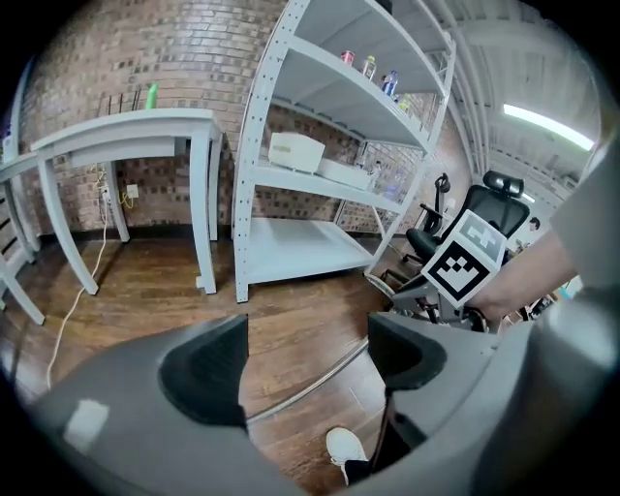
40 cm — is the spot at pixel 309,329 closer than that to the camera?

nope

I'm trying to figure out if the spot at pixel 225,260 or the spot at pixel 247,238 is closer to the camera. Which?

The spot at pixel 247,238 is nearer the lens.

Report the depth value at the spot at pixel 185,286.

Roughly 61.8 cm from the viewpoint.

Which is the closer of the two, the spot at pixel 436,175 or the spot at pixel 367,141?

That would be the spot at pixel 367,141.

Distance between the spot at pixel 265,243 and the spot at pixel 247,238 please

Best guess: 33.6 cm.

The spot at pixel 265,243 is how far from the camera?

The spot at pixel 265,243 sits about 83.0 cm away.

How far are the spot at pixel 309,329 and the spot at pixel 436,175 from each other?

Looks like 307.7 cm.

